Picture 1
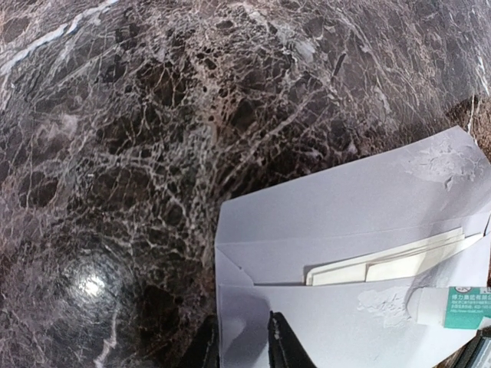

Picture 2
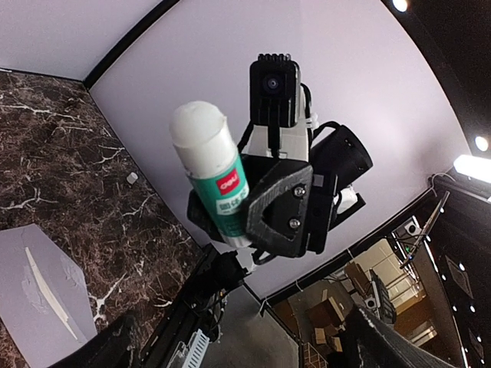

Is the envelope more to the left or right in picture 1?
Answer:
right
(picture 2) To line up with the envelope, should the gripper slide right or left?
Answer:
left
